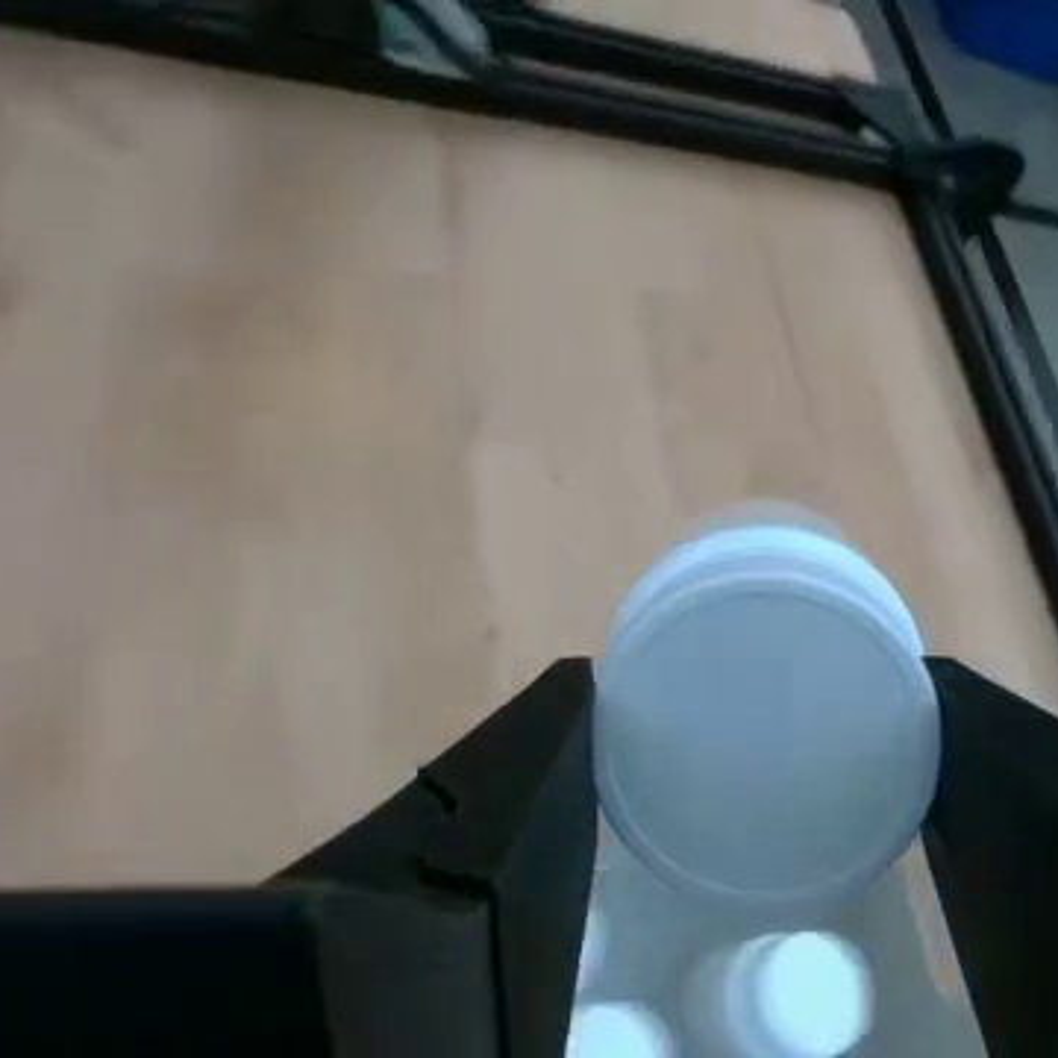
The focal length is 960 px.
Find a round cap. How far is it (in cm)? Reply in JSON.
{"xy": [765, 715], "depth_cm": 9.2}
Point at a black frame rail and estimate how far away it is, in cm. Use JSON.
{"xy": [551, 72], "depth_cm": 49.4}
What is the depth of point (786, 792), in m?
0.093
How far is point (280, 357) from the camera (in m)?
0.377
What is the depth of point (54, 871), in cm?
27.5
